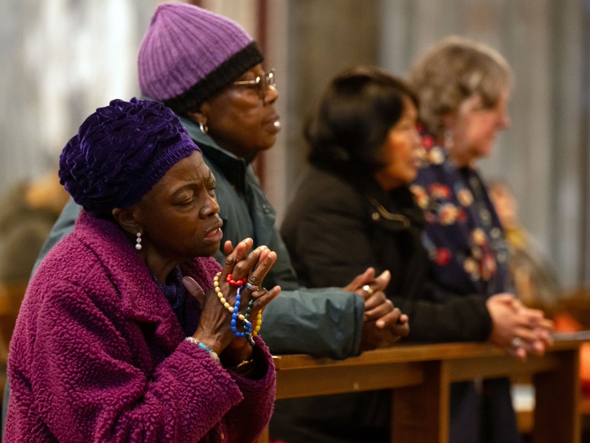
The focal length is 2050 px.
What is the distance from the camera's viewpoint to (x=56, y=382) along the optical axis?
3528mm

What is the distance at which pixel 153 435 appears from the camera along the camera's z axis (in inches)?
139

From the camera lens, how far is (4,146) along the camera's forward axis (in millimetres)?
17248

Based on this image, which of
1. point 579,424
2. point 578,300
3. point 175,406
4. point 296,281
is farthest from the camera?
point 578,300

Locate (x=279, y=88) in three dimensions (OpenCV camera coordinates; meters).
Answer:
(-0.11, -0.96, 14.90)

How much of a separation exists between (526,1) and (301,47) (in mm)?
5883

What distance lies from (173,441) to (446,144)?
376 cm

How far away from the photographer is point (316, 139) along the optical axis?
6.20 meters

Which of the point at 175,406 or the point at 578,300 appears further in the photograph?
the point at 578,300

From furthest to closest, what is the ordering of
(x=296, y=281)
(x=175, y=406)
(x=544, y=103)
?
1. (x=544, y=103)
2. (x=296, y=281)
3. (x=175, y=406)

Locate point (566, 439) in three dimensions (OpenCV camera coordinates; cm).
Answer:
(91, 73, 688)

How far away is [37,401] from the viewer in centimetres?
362

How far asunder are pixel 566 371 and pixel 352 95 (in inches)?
55.6

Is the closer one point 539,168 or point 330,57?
point 330,57

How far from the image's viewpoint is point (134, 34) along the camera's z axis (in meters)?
17.7

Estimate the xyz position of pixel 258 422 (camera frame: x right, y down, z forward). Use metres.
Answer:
(-0.07, 0.40, 4.12)

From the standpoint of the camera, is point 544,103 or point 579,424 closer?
point 579,424

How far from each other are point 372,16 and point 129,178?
12.1 meters

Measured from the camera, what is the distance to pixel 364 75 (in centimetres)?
619

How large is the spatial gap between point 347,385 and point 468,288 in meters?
1.54

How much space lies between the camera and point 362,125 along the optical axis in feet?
20.0

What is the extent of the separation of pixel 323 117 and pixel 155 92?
1186 mm

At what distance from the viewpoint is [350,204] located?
19.2 feet
